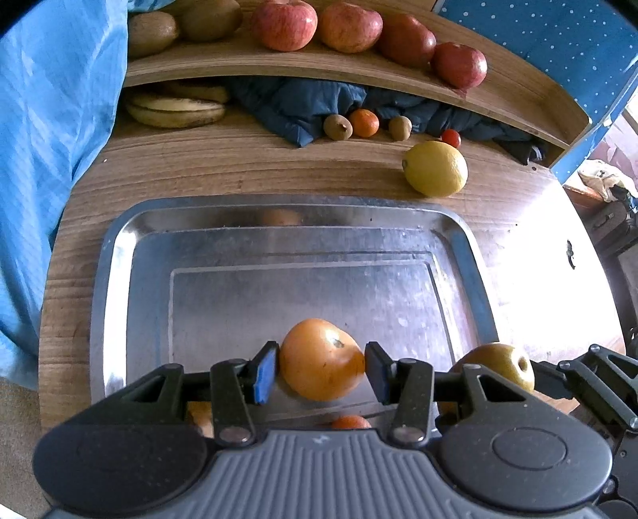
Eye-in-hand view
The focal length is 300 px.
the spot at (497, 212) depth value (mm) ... 296
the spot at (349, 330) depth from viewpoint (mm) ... 200
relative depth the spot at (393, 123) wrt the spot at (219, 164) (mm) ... 52
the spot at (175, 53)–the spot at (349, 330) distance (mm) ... 301
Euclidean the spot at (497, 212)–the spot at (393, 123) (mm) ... 158
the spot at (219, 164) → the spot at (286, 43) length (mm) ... 133
